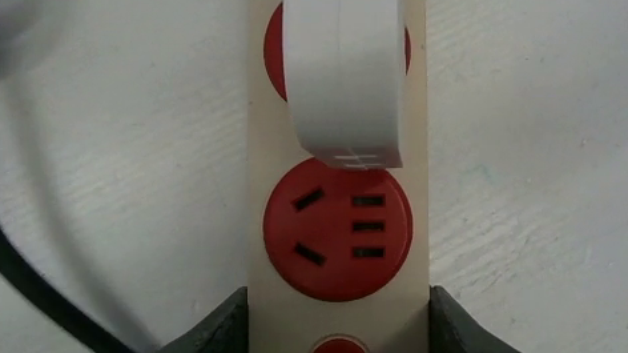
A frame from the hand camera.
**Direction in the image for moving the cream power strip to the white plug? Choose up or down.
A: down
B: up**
B

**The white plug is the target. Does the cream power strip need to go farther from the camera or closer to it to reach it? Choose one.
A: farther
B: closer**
B

